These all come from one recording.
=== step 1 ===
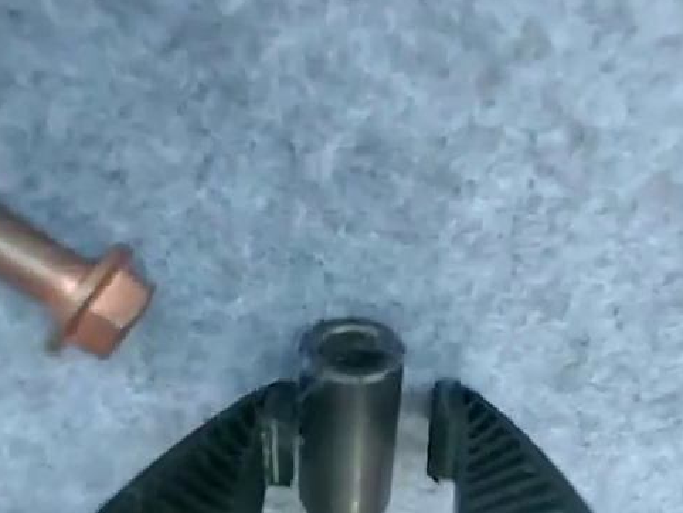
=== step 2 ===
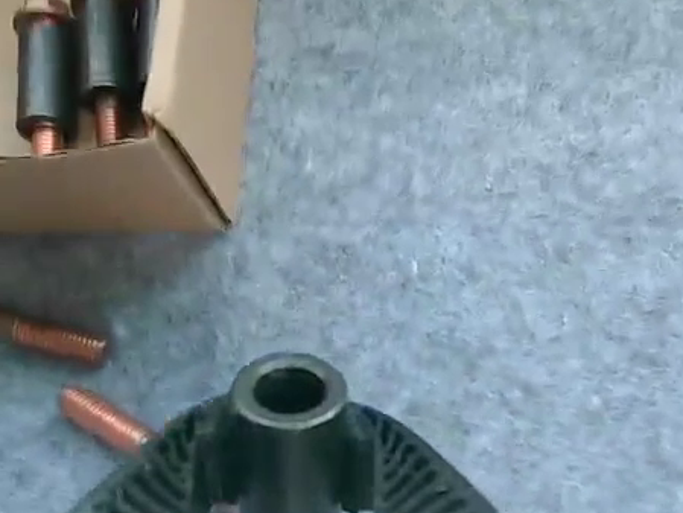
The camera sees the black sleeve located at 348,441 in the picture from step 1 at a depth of 10.5 cm.
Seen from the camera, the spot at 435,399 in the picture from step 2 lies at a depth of 19.1 cm.
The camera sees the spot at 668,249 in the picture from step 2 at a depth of 19.9 cm.
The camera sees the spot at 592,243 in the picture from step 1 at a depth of 10.6 cm.
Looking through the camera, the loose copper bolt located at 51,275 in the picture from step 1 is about 10.0 cm away.
